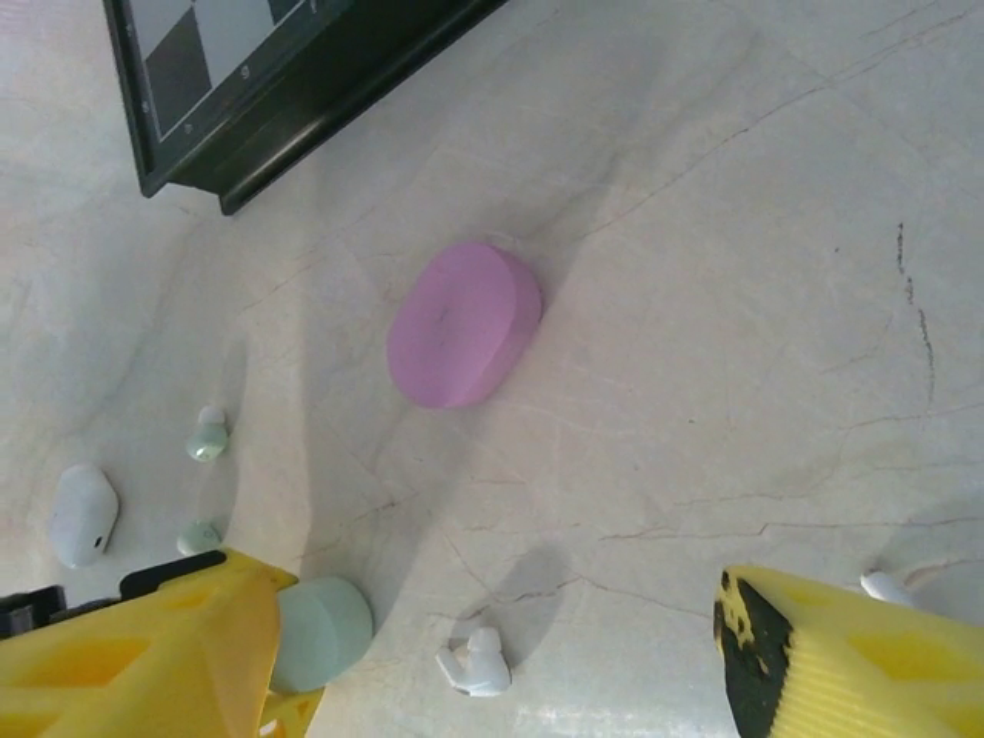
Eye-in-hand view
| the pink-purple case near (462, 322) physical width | 0.044 m |
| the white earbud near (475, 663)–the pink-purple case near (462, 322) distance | 0.118 m |
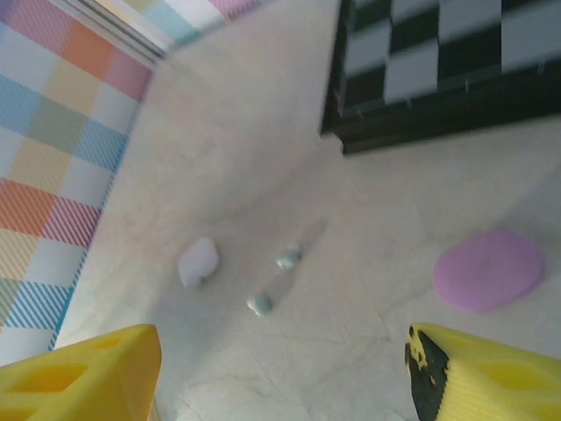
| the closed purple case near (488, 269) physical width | 0.041 m |
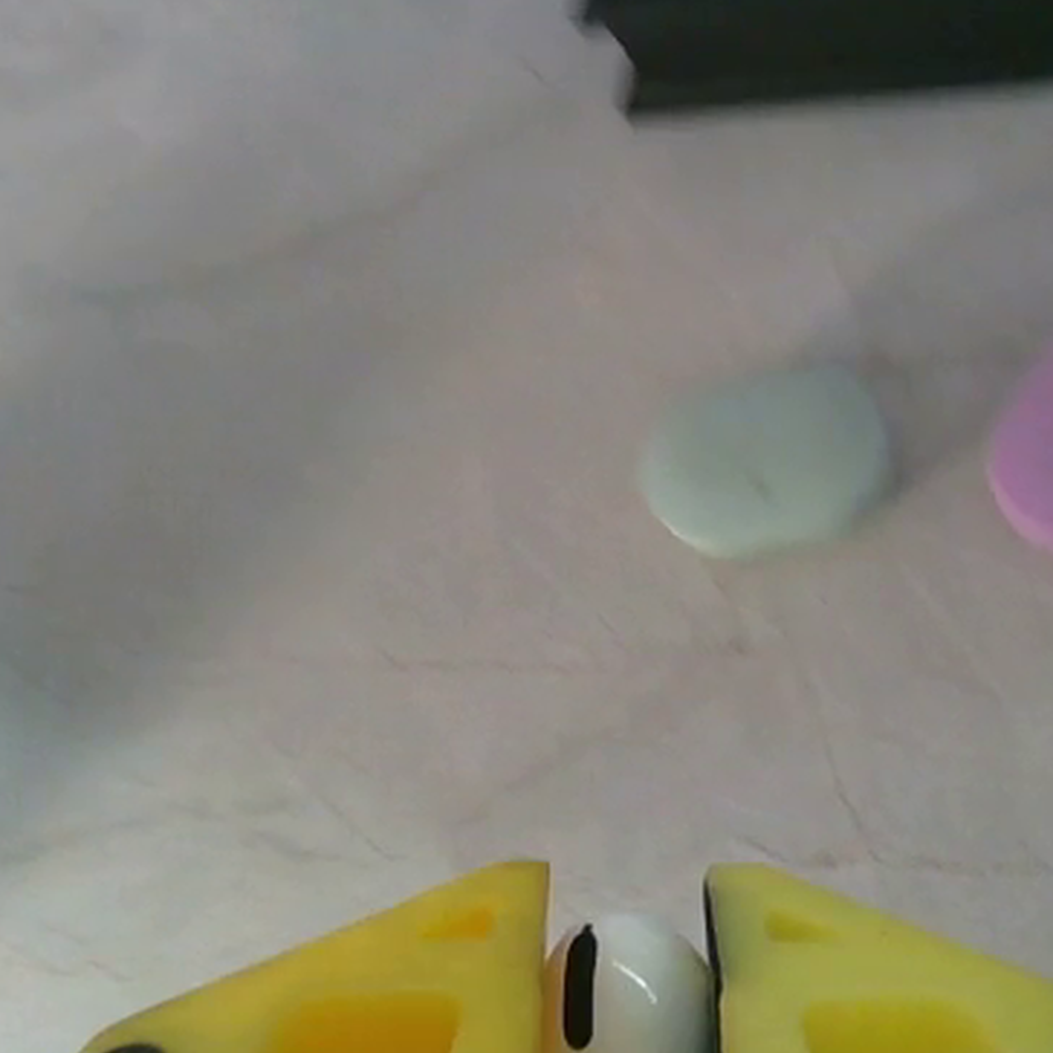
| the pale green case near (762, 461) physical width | 0.042 m |
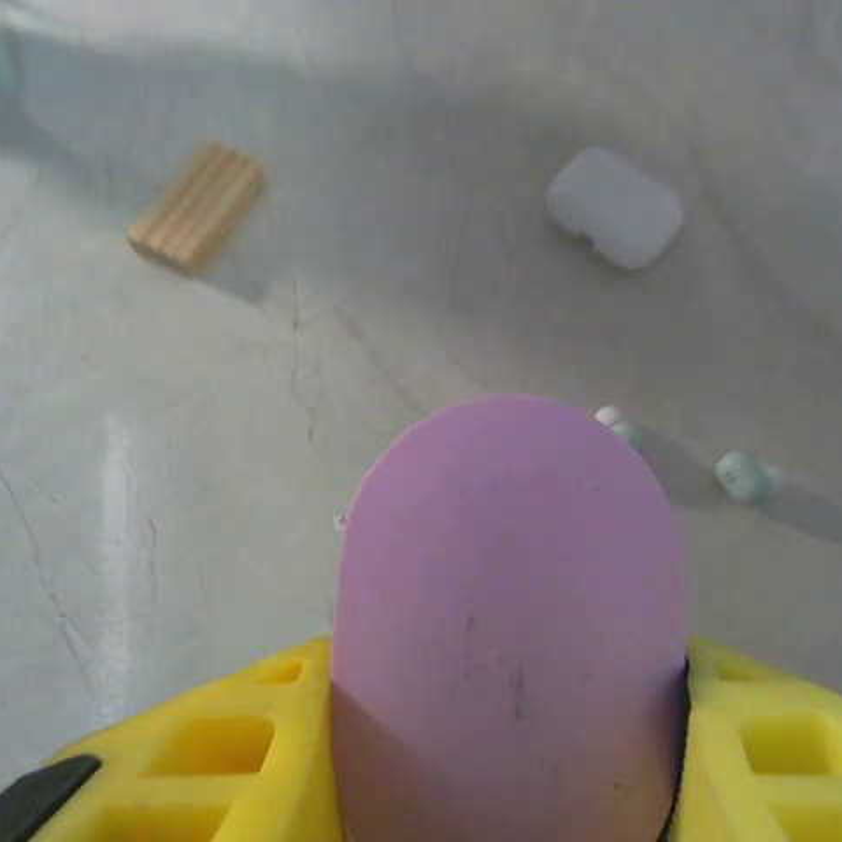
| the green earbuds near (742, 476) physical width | 0.024 m |
